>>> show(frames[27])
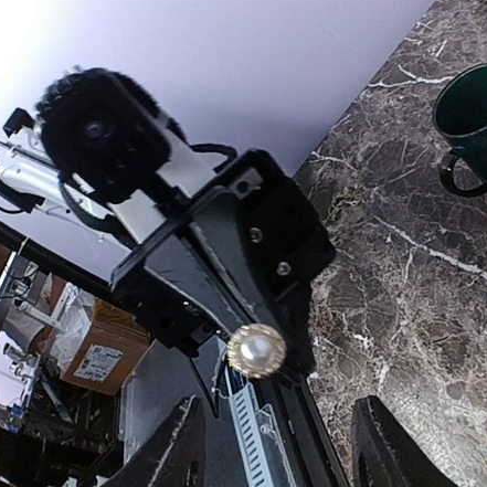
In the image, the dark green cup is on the right.
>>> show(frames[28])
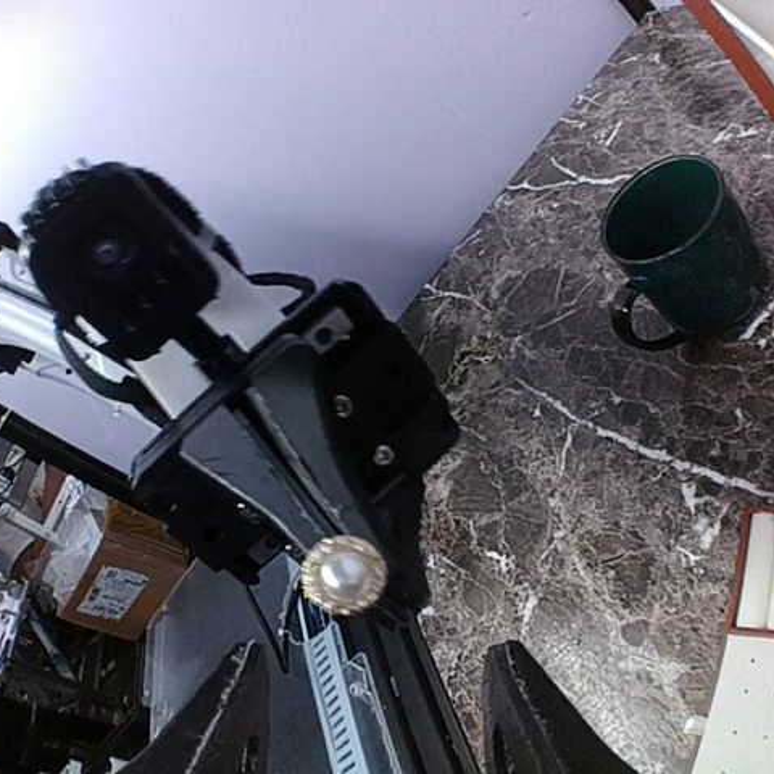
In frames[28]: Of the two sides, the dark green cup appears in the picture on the right.
